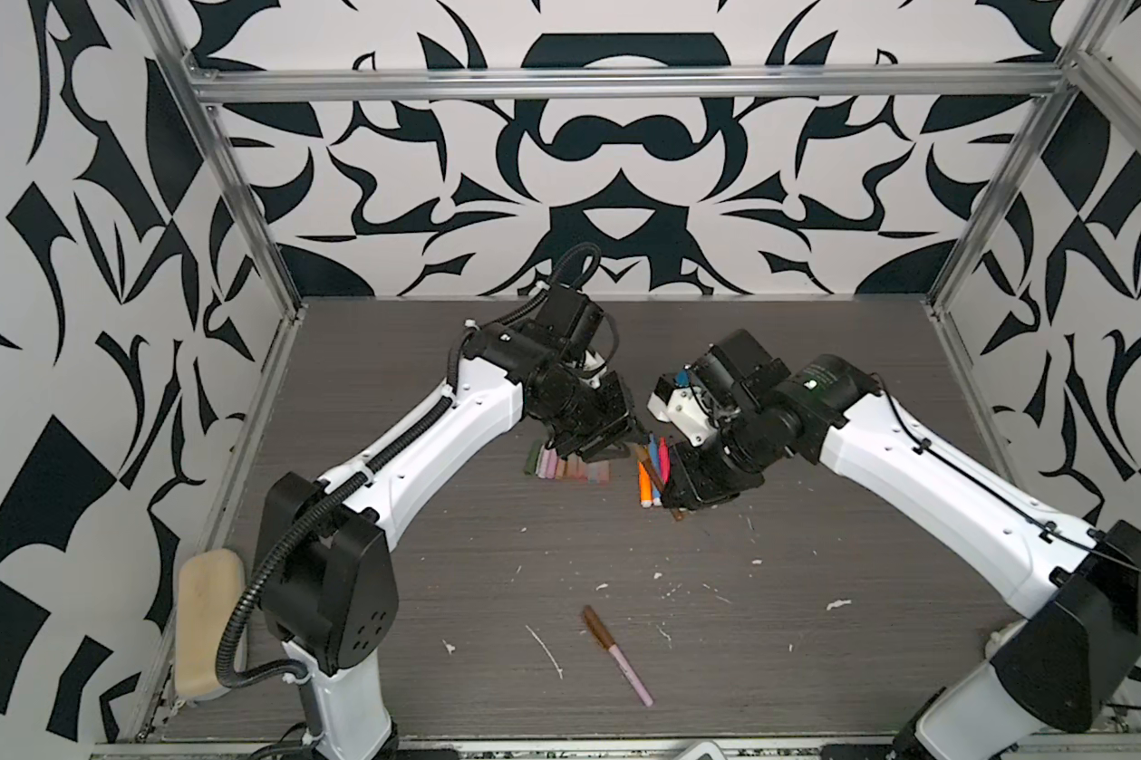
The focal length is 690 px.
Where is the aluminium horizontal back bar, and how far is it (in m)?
(517, 80), 0.953 m
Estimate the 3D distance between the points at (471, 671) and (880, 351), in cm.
84.9
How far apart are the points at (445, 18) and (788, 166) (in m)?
0.551
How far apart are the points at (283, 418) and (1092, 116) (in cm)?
120.6
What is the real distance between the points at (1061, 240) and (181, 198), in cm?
124.4
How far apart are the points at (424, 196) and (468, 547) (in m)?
0.564
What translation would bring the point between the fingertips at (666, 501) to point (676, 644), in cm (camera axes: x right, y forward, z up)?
2.1, 7.5, -19.2
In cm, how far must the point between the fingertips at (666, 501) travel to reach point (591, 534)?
21.3
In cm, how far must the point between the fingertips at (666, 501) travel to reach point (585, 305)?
24.7
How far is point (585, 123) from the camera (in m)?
1.006
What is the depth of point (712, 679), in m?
0.824
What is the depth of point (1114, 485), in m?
0.874
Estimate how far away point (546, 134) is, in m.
1.040
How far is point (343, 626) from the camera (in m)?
0.474
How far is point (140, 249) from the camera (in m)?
0.872
